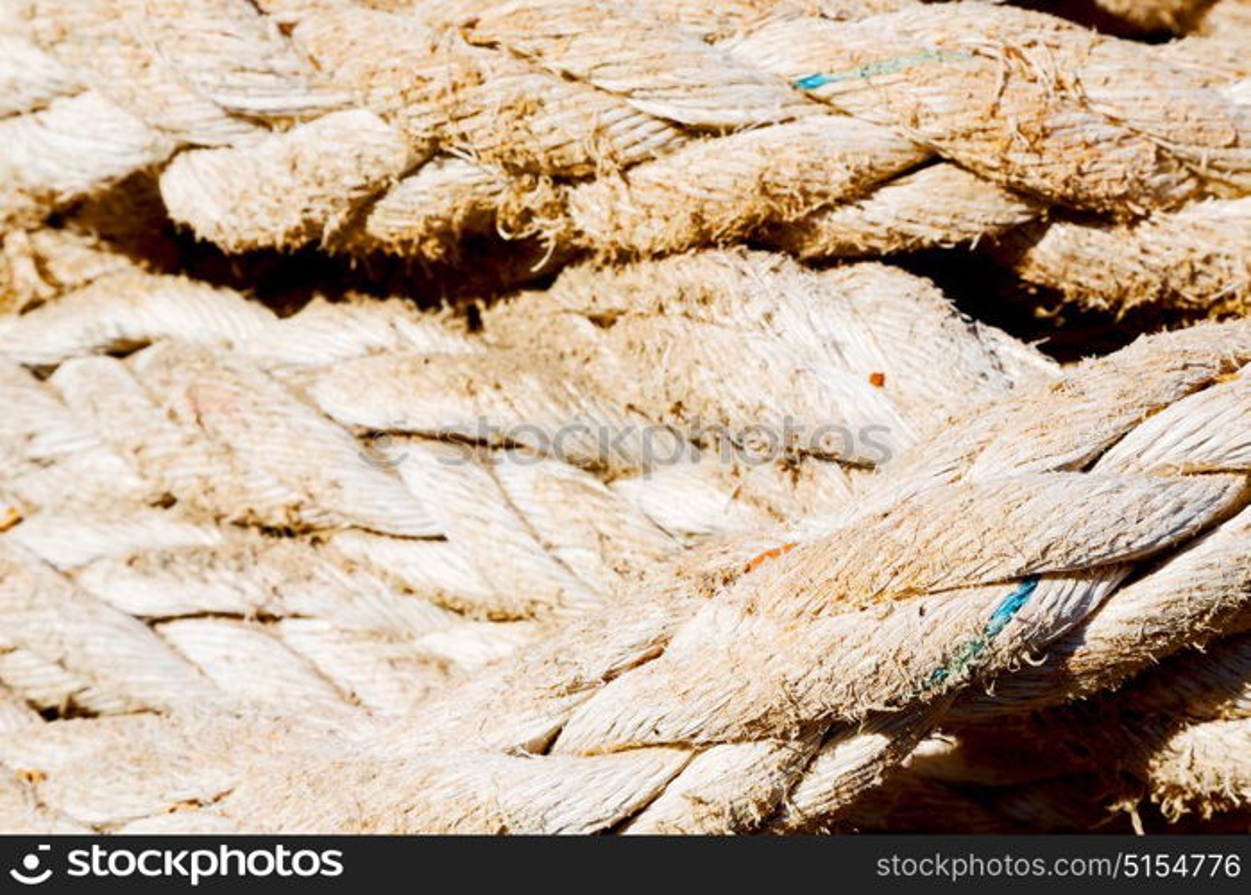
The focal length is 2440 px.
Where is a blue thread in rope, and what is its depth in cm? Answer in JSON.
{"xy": [879, 68], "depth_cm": 61.7}
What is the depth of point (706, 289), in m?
0.646
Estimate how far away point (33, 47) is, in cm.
66.9
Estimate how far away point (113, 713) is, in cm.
67.6
